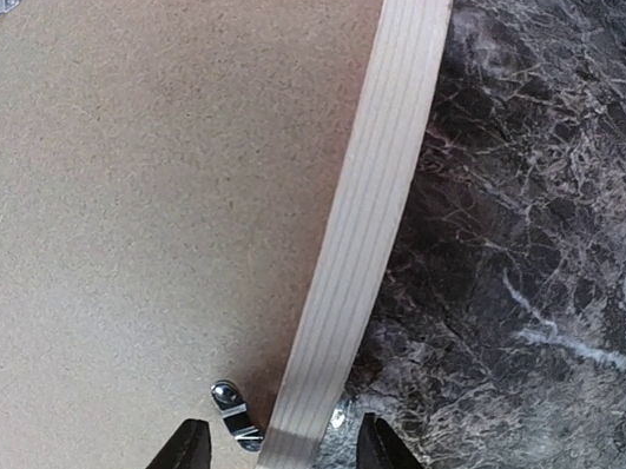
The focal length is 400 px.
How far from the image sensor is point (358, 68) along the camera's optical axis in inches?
3.52

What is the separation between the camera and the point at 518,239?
99 millimetres

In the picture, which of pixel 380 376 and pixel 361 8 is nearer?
pixel 361 8

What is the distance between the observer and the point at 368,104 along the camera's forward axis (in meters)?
0.088

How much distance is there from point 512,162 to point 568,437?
94 millimetres

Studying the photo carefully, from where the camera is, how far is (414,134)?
0.086m

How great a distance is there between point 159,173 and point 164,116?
0.59 inches

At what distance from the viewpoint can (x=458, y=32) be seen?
0.092 m

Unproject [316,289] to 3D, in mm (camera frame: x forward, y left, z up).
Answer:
(93, -1, -13)

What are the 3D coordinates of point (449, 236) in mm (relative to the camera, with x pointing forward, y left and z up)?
(101, -35, 0)

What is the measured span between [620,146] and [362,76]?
0.254ft

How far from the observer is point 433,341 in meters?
0.106

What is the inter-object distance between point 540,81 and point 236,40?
0.262ft

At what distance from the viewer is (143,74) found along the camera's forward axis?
0.306 feet

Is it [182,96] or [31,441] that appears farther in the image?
[31,441]

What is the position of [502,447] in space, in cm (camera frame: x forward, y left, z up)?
(10.9, -6.2, -6.8)

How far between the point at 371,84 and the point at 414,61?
1.1cm

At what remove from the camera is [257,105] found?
0.305 feet

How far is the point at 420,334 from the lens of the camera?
106 mm

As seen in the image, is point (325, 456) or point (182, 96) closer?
point (182, 96)

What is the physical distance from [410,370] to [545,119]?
0.078 m
